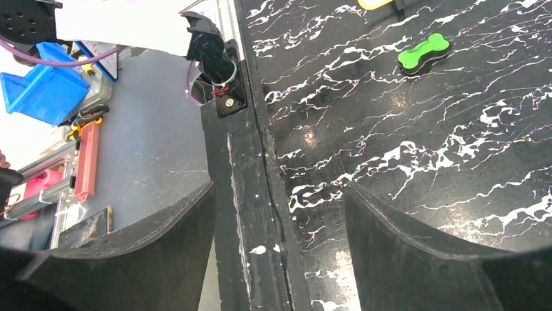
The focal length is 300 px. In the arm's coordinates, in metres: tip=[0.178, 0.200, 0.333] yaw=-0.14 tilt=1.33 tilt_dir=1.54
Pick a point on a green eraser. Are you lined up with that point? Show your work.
Green eraser: pixel (432, 50)
Spot straight below the gripper: (368, 249)
Error right in the picture ≈ 0.138 m
Error up in the picture ≈ 0.284 m
Picture right, in the arm's axes = (cos(yaw), sin(yaw)) = (cos(-0.14), sin(-0.14)) = (0.990, -0.140)
Picture up, in the arm's axes = (-sin(yaw), cos(yaw)) = (0.140, 0.990)
Move = error right × picture right + error up × picture up = 0.138 × (0.990, -0.140) + 0.284 × (0.140, 0.990) = (0.176, 0.262) m
Goal = tip + move = (0.178, 0.200) + (0.176, 0.262) = (0.354, 0.462) m
Length of the move = √(0.176² + 0.262²) = 0.316 m
Lined up (within 0.02 m)? 0.316 ≥ 0.02, so no
